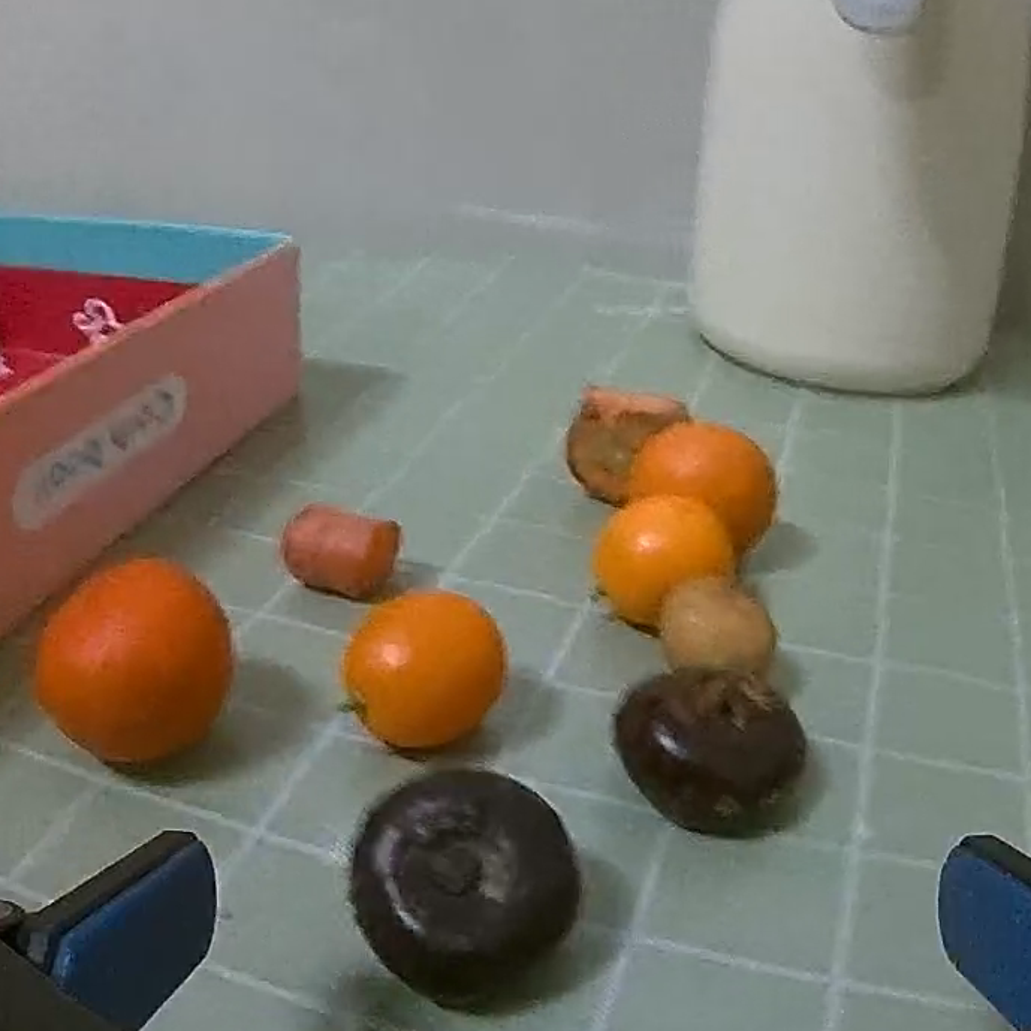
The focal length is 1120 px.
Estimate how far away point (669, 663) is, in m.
0.246
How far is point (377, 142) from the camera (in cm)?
58.5
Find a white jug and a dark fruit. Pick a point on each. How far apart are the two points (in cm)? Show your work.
White jug: pixel (867, 90), depth ≈ 35.4 cm
Dark fruit: pixel (710, 745), depth ≈ 20.5 cm
Difference across the image ≈ 21.6 cm
Depth difference = 35.4 - 20.5 = 14.9 cm
Total distance = √(difference across the image² + depth difference²) = √(21.6² + 14.9²) = 26.2 cm
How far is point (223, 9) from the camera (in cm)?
57.1
